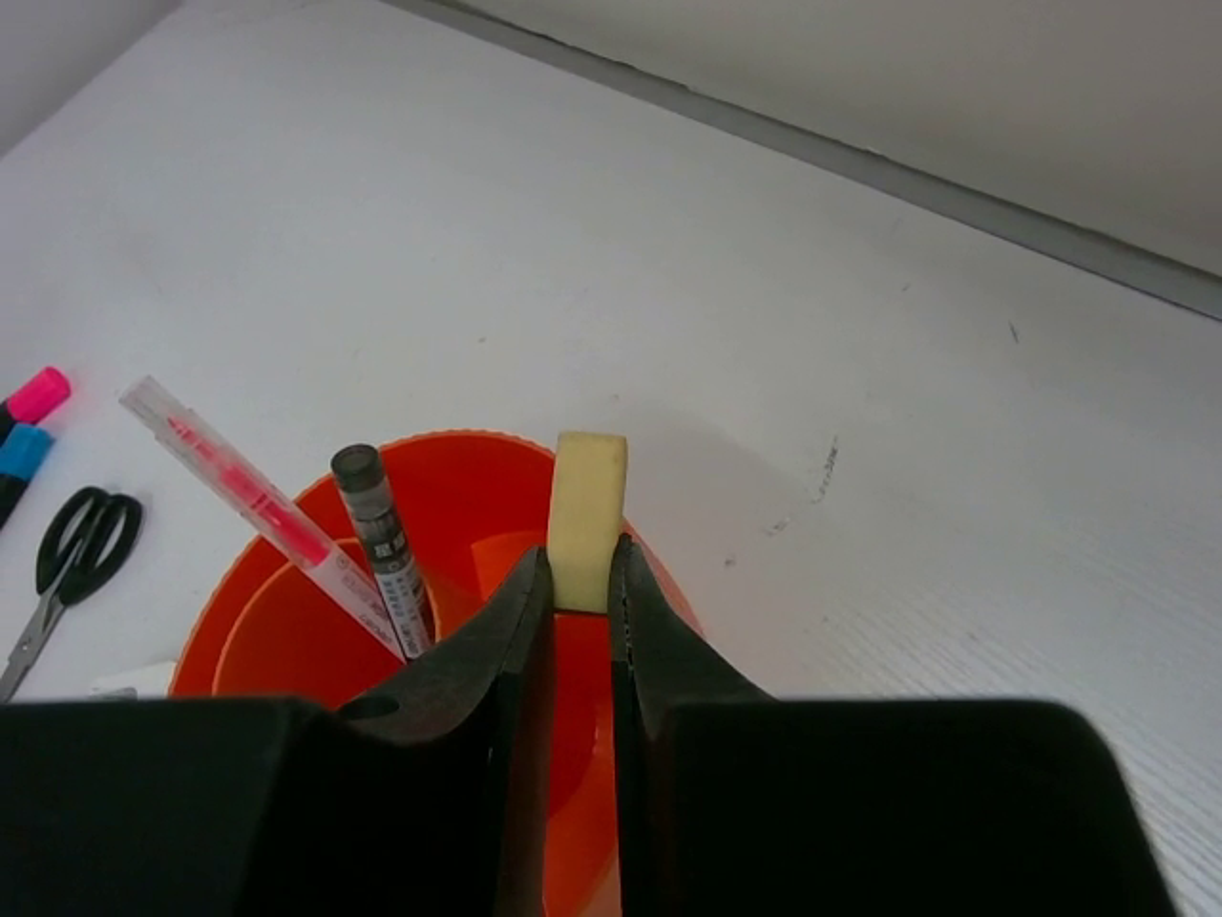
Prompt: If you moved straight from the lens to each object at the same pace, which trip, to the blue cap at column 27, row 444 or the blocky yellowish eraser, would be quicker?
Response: The blocky yellowish eraser

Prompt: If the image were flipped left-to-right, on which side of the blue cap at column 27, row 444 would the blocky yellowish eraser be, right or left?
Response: Left

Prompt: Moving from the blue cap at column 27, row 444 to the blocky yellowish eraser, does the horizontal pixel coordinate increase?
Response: Yes

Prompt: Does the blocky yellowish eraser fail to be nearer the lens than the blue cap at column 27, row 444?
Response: No

